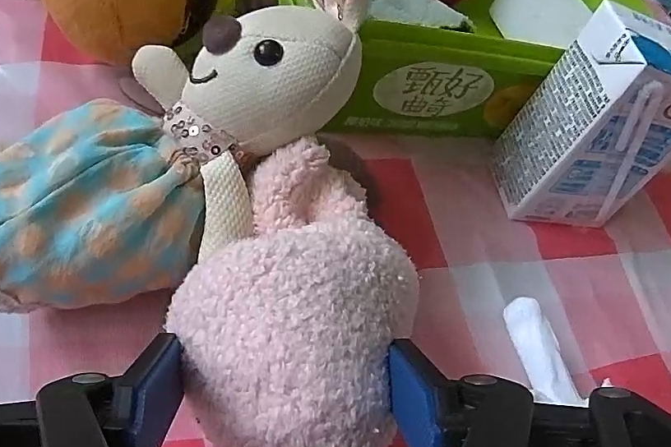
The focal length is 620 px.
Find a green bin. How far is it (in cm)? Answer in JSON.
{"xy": [424, 80], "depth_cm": 25.4}
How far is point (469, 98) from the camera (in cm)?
27.2
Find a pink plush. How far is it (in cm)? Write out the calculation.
Position in the image: (288, 321)
Edges: (169, 310), (386, 350)
Span in pixels = √((386 - 169)² + (350 - 310)²) = 221 px
Physical span ≈ 5.3 cm
Distance = focal length · physical span / span in pixels = 620 · 5.3 / 221 = 14.9 cm
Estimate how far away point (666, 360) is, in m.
0.253
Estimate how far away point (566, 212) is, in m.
0.274
